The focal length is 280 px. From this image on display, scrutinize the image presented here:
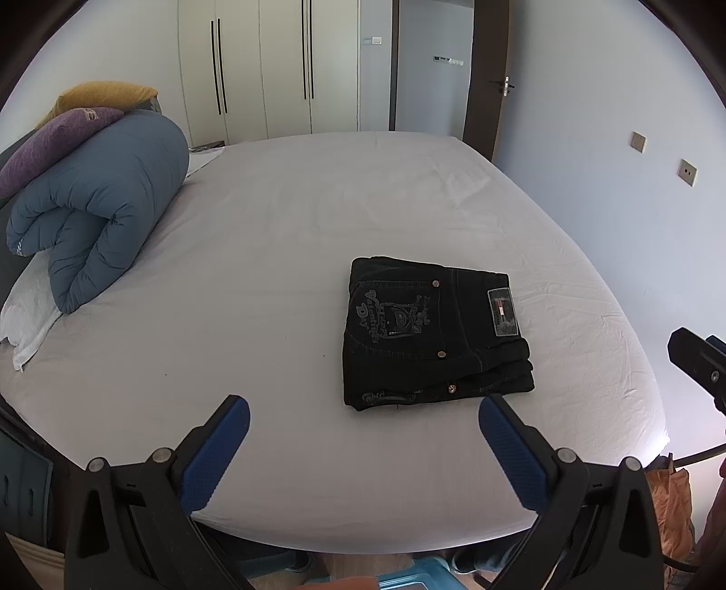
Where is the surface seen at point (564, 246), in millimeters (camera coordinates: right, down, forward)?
(522, -168, 561)

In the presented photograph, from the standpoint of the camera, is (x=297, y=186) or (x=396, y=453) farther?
(x=297, y=186)

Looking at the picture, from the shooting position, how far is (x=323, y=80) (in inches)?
65.82

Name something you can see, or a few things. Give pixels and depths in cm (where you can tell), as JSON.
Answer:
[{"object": "white bed sheet", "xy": [273, 254], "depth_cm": 57.4}, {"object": "open door", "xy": [489, 76]}, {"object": "rolled blue duvet", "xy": [100, 218]}]

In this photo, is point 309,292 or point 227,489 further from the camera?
point 309,292

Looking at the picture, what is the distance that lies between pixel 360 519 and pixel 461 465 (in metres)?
0.136

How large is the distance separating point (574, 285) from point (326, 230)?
57.4 centimetres

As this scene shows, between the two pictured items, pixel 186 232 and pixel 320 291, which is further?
pixel 186 232

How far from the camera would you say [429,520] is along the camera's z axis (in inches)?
9.63

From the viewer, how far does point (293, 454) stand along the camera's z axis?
0.993ft

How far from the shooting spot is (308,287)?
501 mm

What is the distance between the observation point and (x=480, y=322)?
14.74 inches

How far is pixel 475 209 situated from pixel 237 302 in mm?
623

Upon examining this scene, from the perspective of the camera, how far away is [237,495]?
0.851ft

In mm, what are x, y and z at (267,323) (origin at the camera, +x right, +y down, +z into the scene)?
(-154, 19, 447)

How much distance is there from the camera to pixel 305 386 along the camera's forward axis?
37.0 cm

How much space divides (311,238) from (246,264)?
0.155 meters

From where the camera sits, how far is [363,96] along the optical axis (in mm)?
1902
